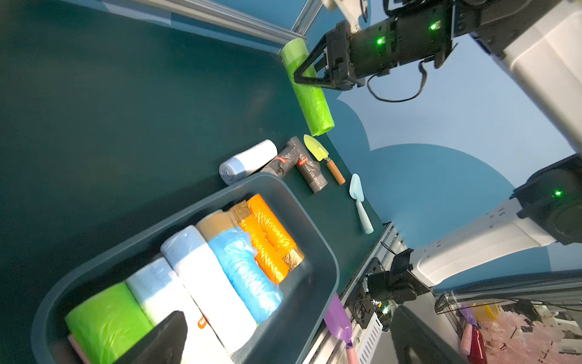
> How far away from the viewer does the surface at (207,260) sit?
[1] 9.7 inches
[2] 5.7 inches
1
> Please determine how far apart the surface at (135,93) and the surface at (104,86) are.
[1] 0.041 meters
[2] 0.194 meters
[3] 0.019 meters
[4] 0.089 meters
1
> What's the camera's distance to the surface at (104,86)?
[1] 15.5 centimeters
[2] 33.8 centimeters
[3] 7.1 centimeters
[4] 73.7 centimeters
2
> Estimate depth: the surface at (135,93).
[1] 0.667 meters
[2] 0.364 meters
2
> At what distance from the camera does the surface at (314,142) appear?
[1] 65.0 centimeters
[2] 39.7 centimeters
1
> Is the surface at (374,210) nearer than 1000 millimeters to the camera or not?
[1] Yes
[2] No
1
